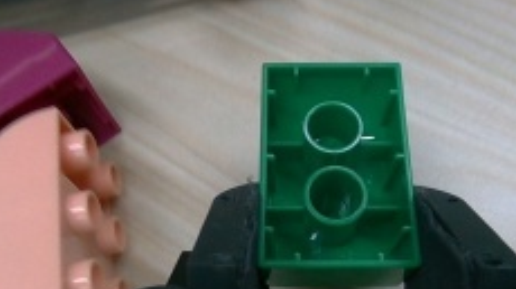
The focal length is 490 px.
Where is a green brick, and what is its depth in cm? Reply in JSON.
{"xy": [335, 162], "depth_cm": 9.6}
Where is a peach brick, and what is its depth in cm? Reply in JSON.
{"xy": [30, 238], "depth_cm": 9.8}
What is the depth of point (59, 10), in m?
0.153
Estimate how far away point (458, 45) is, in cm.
15.5
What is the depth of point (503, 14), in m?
0.159
